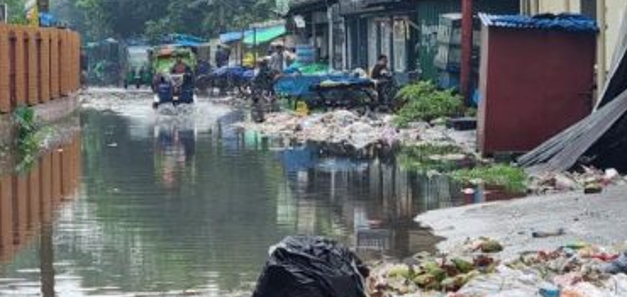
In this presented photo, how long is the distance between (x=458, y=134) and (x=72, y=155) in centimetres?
597

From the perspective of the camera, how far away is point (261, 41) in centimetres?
6767

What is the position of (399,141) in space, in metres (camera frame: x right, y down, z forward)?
(1.29, -0.10, 28.25)

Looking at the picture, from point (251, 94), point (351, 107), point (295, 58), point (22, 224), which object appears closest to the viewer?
point (22, 224)

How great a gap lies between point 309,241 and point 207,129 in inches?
938

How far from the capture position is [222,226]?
15175 millimetres

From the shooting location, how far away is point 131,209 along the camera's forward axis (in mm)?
16911

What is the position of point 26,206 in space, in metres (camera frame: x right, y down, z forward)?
(-2.69, 0.54, 17.34)

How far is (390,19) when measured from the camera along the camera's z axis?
4349 cm

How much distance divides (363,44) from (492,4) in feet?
31.5

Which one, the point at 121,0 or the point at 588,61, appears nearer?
the point at 588,61

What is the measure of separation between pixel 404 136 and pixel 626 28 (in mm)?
9918

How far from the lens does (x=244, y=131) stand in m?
32.7

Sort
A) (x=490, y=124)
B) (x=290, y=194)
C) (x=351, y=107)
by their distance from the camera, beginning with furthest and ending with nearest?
(x=351, y=107) > (x=490, y=124) > (x=290, y=194)

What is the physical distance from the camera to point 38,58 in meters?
37.7

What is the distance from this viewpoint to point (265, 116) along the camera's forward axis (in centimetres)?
3800

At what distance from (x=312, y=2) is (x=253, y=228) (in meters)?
38.2

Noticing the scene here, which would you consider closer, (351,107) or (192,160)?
(192,160)

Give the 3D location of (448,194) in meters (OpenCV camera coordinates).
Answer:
(1.30, 0.44, 18.11)

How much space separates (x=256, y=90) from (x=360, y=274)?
1380 inches

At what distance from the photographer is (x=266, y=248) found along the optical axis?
44.3 feet

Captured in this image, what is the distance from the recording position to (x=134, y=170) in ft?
73.3

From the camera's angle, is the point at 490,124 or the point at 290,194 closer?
the point at 290,194
